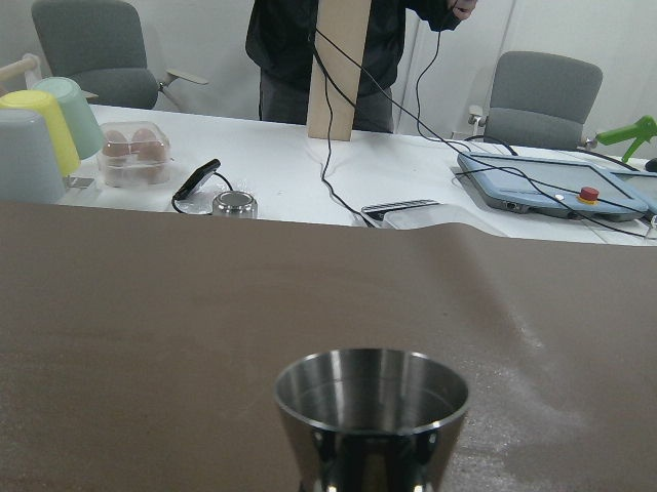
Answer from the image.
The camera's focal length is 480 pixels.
Estimate the true distance between pixel (510, 58) and pixel (60, 376). A rough figure will do. Use a full sentence. Pixel (510, 58) and pixel (60, 376) sit about 2245 mm from each other.
Estimate the true distance between pixel (387, 440) and pixel (645, 438). A rough figure will do. Use a full sentence. Pixel (387, 440) and pixel (645, 438) sit about 231 mm from each other.
Estimate the true distance between pixel (89, 46) and pixel (393, 286). A rough figure will do. Use a full sentence. Pixel (89, 46) and pixel (393, 286) sit about 1809 mm from each other.
